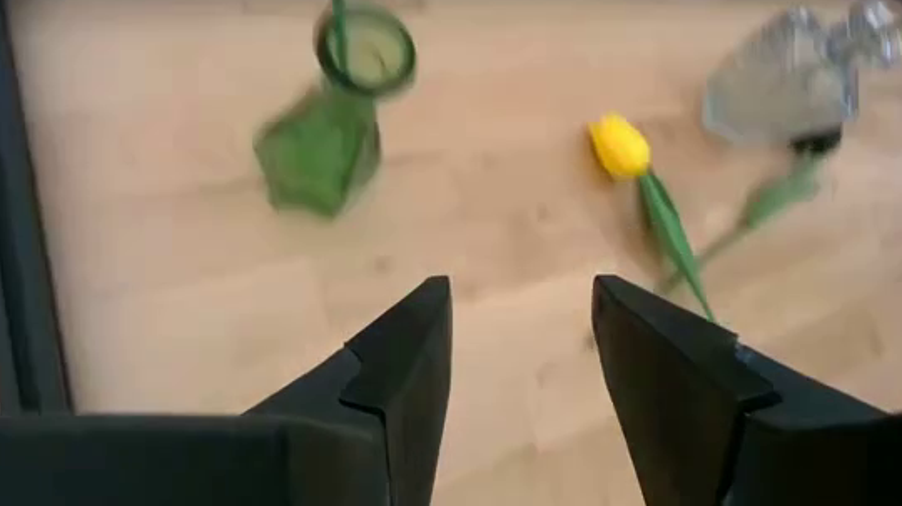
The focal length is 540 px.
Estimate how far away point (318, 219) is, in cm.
29.5
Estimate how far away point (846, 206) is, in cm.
49.4
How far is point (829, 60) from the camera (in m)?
0.368
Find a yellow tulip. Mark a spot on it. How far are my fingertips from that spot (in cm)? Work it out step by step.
Where the fingertips would meet: at (520, 308), depth ≈ 11.0 cm
Yellow tulip: at (623, 152), depth ≈ 36.4 cm
Forward = object depth - fingertip depth = 36.4 - 11.0 = 25.4 cm
Right of the fingertips ≈ 9.3 cm
Down from the fingertips ≈ -6.0 cm
Distance = sqrt(forward^2 + right^2 + down^2) = sqrt(25.4^2 + 9.3^2 + (-6.0)^2) = 27.7 cm
